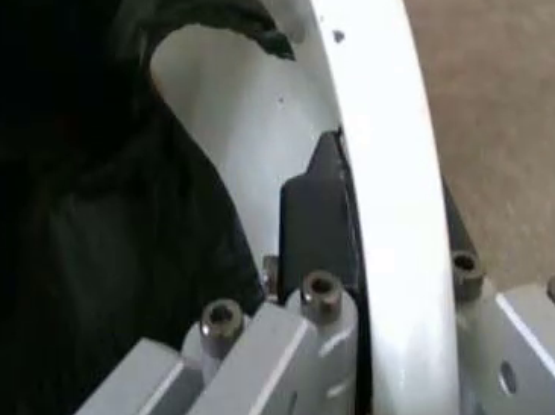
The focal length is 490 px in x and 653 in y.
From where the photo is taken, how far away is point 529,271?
34.9 centimetres

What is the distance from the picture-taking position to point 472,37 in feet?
1.191

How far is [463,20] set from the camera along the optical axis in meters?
0.365

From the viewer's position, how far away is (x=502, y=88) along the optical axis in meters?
0.357

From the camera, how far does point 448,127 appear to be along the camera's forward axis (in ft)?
1.200
